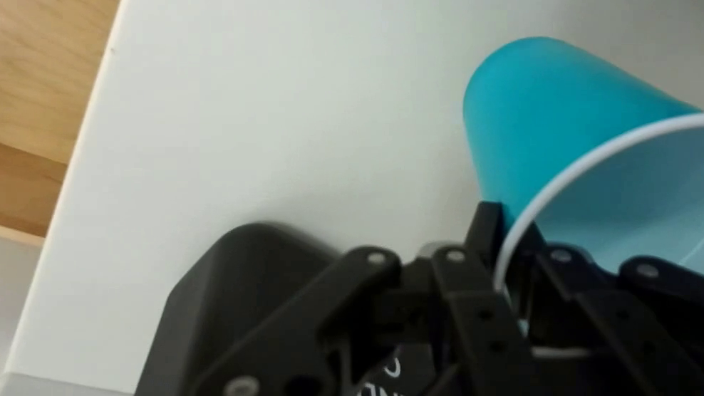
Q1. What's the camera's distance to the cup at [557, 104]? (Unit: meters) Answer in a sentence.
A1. The estimated depth of the cup at [557, 104] from the camera is 0.154 m.

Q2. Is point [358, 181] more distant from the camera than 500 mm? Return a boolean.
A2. False

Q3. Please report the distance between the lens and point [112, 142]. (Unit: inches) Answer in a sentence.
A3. Point [112, 142] appears at a camera distance of 12.3 in.

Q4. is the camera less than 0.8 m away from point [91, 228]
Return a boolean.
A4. True

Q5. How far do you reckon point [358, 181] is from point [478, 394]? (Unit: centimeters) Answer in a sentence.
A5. The Euclidean distance from point [358, 181] to point [478, 394] measures 26.7 cm.

